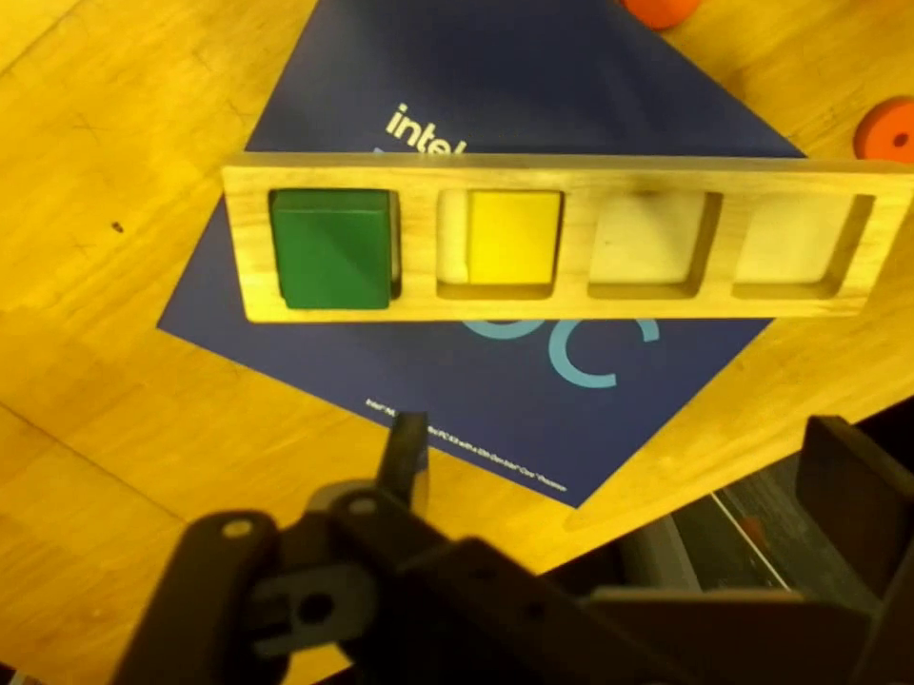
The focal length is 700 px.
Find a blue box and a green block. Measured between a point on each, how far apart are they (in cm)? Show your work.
Blue box: at (502, 86), depth ≈ 20.7 cm
Green block: at (332, 250), depth ≈ 20.6 cm
Offset across the image ≈ 7.0 cm
Depth offset = 20.7 − 20.6 = 0.1 cm
Distance = √(offset across the image² + depth offset²) = √(7.0² + 0.1²) = 7.0 cm
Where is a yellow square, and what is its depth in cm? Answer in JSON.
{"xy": [516, 239], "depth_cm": 22.3}
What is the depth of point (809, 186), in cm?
22.2
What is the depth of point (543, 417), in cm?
28.5
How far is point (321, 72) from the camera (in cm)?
20.0
